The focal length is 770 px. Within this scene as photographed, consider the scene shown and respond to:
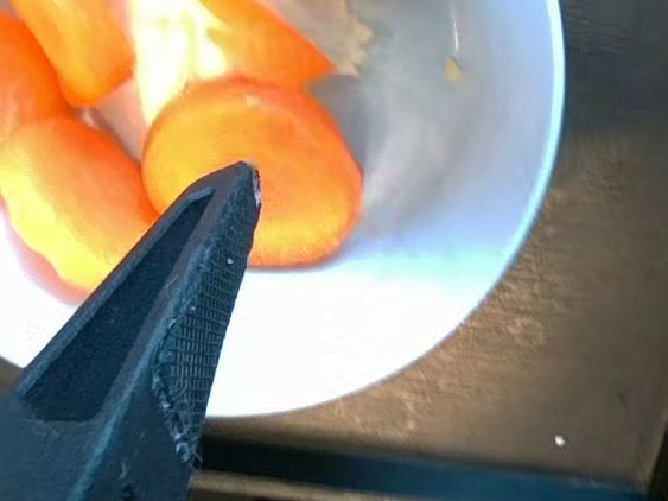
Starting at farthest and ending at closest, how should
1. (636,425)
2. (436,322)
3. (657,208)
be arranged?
(636,425), (657,208), (436,322)

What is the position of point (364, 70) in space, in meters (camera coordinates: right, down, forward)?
(0.007, -0.037, 0.157)

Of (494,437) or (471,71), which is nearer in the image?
(471,71)

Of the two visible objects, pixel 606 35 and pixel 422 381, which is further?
pixel 422 381

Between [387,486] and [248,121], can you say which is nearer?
[248,121]

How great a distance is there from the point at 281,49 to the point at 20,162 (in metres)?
0.05

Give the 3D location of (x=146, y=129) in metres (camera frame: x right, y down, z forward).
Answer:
(-0.036, -0.024, 0.160)

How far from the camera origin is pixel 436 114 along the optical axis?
0.15 m

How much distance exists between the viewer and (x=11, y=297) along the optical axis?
0.15 metres

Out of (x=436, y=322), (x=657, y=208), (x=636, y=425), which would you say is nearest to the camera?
(x=436, y=322)

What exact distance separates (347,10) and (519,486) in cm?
12.5

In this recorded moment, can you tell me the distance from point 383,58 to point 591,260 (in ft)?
0.21

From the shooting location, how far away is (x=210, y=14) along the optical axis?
0.15 m

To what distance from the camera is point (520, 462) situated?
19.5 centimetres

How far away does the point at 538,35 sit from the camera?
0.12 metres

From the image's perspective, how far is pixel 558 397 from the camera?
184 millimetres

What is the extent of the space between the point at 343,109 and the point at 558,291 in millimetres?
64

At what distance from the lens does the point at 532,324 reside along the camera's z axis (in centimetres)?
17.7

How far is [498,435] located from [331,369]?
71mm

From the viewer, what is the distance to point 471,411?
191mm

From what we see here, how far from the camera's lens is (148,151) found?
0.510 ft

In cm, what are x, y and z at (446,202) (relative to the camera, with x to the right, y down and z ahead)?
(2.3, -0.9, 15.0)

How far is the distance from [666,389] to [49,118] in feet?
0.49
